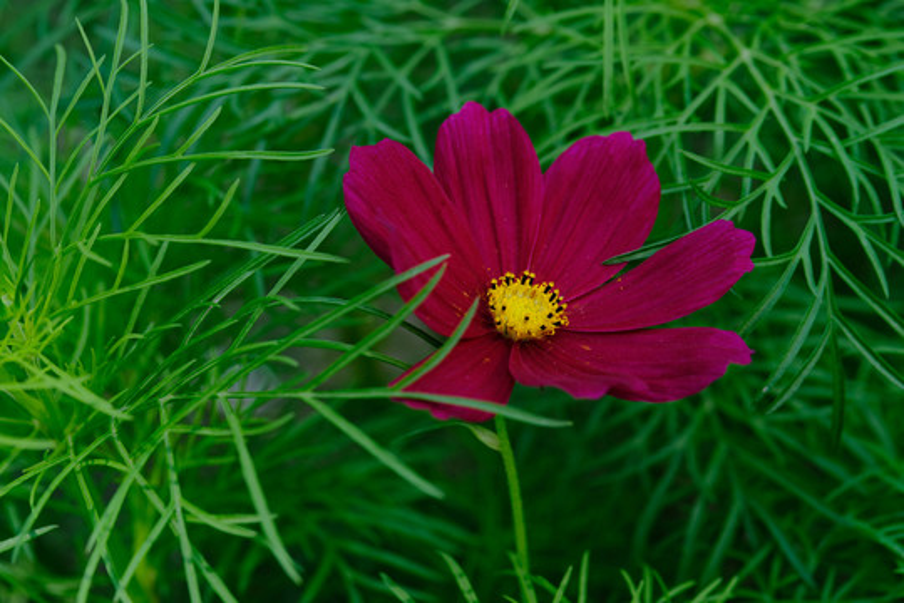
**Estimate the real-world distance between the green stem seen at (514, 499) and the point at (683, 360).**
0.03 m.

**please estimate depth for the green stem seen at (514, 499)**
0.23 m.

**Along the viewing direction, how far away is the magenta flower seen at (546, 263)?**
0.25 m.

